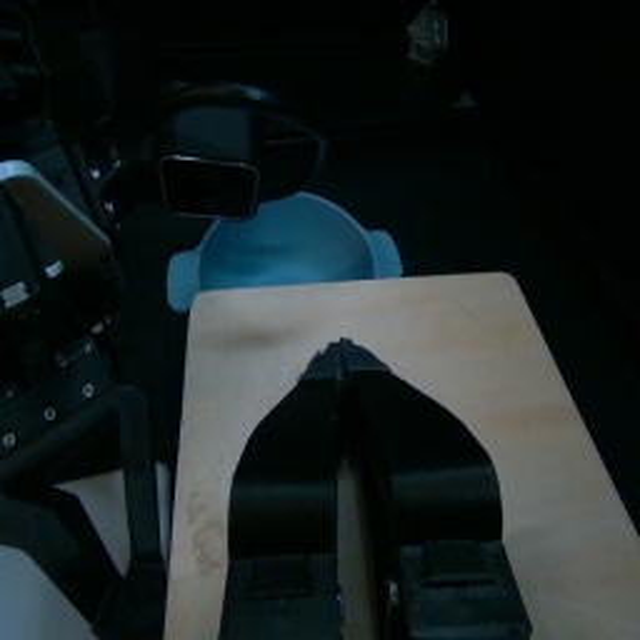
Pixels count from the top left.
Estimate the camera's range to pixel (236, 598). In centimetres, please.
6.8
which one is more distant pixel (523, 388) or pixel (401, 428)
pixel (523, 388)
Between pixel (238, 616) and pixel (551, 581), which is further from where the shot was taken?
pixel (551, 581)
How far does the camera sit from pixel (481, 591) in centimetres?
6.7
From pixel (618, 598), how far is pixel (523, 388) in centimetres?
6.0
